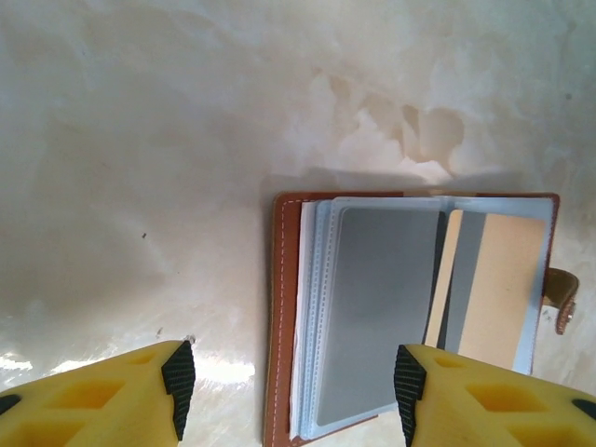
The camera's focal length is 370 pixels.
| the tan credit card at (x=496, y=283) approach depth from fingertips (meters) | 0.076 |
| the tan credit card at (x=496, y=283) sideways correction (meters; positive means right) | 0.097 |
